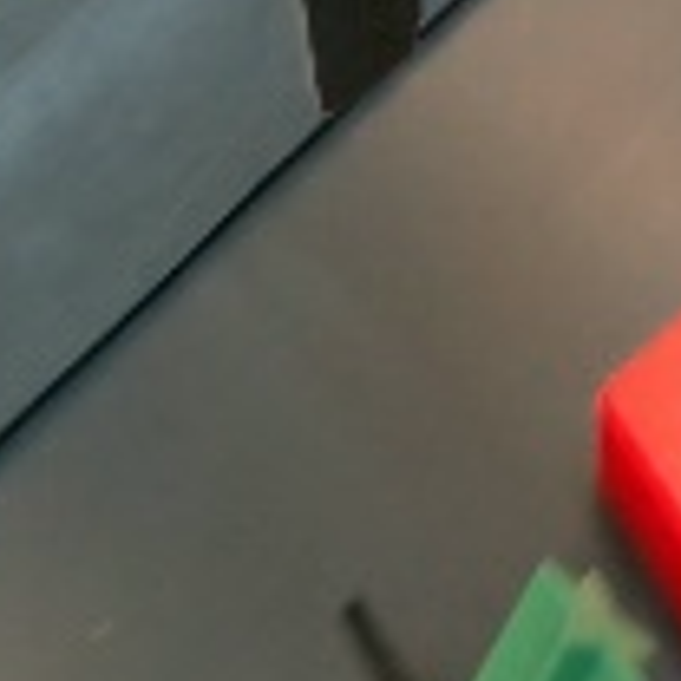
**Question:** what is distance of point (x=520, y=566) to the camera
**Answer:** 0.36 m.

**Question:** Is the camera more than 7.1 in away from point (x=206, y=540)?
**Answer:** Yes.

